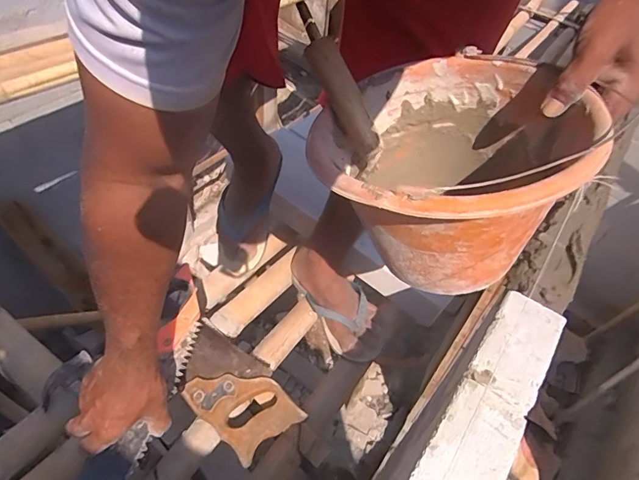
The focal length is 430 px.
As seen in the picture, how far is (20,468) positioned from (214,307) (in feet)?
1.251

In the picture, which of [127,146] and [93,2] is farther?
[127,146]

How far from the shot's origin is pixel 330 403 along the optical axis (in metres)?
0.721

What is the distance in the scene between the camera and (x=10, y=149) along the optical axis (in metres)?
1.951

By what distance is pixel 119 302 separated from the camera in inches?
15.79

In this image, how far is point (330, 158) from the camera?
0.459 m

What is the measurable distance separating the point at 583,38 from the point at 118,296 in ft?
1.523

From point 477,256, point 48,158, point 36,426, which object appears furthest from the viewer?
point 48,158

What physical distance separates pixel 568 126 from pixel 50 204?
2412 millimetres

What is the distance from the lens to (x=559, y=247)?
2.043 feet

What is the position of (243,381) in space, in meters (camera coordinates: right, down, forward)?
(-0.125, 0.232, 0.701)

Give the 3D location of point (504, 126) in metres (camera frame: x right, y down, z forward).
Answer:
(0.202, -0.124, 0.467)

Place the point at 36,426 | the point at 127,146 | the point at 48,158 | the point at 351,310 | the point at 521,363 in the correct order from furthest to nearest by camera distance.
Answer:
1. the point at 48,158
2. the point at 351,310
3. the point at 36,426
4. the point at 521,363
5. the point at 127,146

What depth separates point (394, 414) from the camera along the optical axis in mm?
2699

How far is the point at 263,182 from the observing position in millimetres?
828

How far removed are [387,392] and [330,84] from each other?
2637 millimetres

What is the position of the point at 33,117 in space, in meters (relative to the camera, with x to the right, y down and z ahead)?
(-1.350, -0.576, 2.018)

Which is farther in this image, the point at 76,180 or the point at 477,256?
the point at 76,180

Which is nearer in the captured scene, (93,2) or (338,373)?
(93,2)

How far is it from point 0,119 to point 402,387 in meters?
2.599

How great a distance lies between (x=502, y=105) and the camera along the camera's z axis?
0.456 meters

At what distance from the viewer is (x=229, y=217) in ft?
2.685

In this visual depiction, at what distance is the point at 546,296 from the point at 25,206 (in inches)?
90.85
